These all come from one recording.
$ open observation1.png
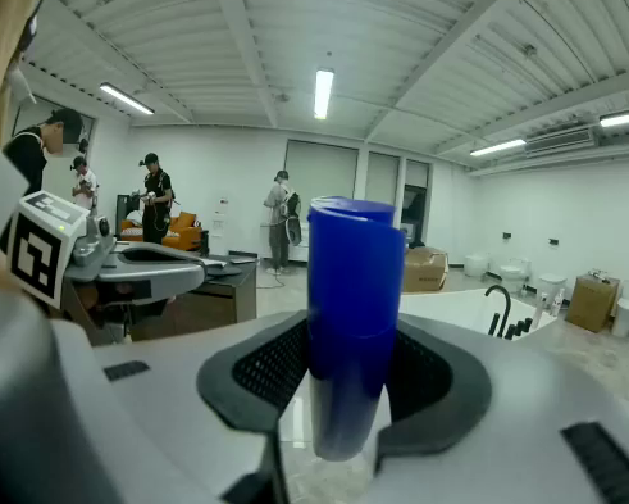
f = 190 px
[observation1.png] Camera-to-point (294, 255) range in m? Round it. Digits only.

3.7

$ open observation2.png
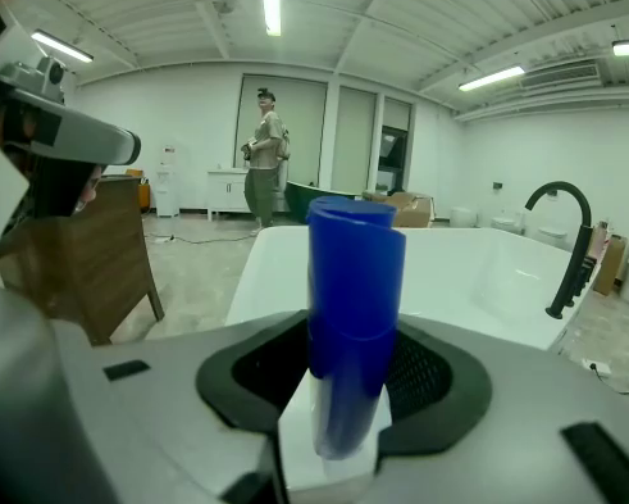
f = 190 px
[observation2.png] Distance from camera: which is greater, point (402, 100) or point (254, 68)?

point (402, 100)

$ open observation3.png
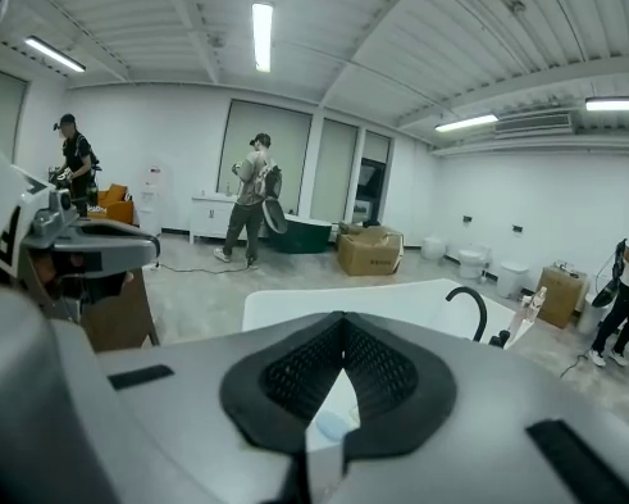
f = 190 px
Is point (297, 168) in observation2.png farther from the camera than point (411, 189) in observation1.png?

No

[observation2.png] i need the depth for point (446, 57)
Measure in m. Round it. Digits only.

1.5

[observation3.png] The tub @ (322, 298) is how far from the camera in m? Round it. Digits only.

1.1

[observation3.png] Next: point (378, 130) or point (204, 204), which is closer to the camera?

point (204, 204)

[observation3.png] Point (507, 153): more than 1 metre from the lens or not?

Yes

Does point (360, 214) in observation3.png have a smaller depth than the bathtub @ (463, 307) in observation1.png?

No

